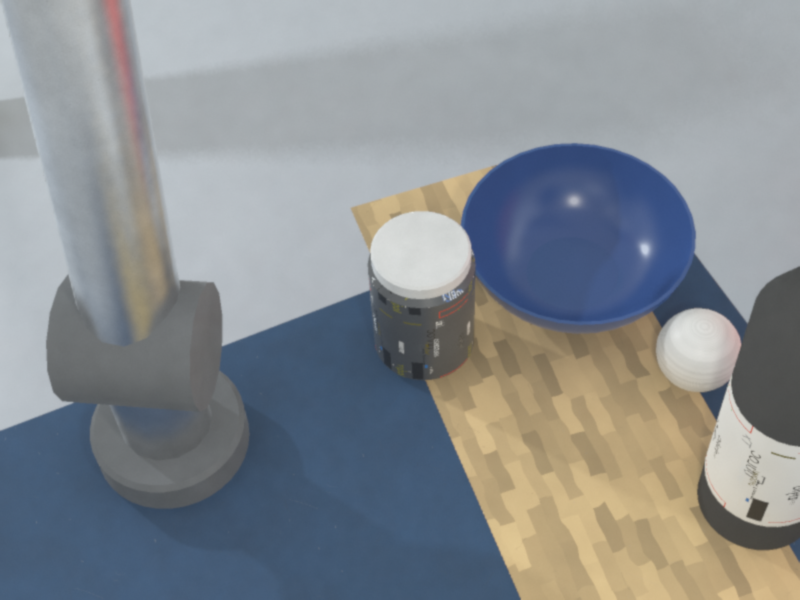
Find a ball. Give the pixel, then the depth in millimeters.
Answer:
(698, 350), 997 millimeters

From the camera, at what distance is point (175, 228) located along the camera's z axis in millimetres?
2043

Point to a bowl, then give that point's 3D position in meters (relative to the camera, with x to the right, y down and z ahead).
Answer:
[578,237], at (0.158, -0.055, 1.139)

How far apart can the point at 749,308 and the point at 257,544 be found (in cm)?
113.4

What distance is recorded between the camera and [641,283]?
3.601ft

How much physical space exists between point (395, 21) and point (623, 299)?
1.33m

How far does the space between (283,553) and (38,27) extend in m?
0.45

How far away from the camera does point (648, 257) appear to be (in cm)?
110.9

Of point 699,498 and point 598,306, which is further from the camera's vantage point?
point 598,306

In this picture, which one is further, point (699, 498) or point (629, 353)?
point (629, 353)

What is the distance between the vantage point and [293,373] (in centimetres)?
107.2

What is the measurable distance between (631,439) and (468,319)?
0.16m

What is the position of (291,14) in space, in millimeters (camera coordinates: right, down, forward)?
(-197, -518, 2332)

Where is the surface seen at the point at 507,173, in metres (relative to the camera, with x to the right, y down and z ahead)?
(0.094, -0.110, 1.122)

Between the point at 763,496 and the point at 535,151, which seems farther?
the point at 535,151

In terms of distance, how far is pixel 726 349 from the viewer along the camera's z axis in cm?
99.9

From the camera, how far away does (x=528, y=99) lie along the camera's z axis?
218.2 centimetres

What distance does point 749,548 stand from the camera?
0.96 m

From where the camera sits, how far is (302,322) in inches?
43.41
